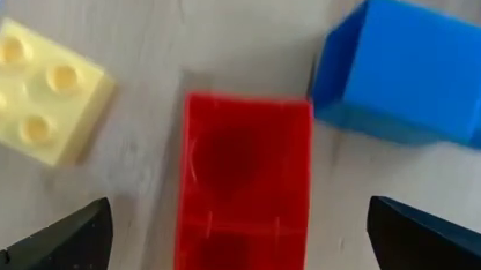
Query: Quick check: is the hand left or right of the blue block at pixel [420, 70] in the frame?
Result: Left
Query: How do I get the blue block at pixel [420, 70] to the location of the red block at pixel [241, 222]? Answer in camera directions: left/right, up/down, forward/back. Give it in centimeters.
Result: 4.9 cm left, 3.9 cm down and 0.9 cm back
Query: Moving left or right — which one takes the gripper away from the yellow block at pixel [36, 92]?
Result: Right
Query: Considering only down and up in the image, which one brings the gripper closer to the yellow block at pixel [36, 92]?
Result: Up
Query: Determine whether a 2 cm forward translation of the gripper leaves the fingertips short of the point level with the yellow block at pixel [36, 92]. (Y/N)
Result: N
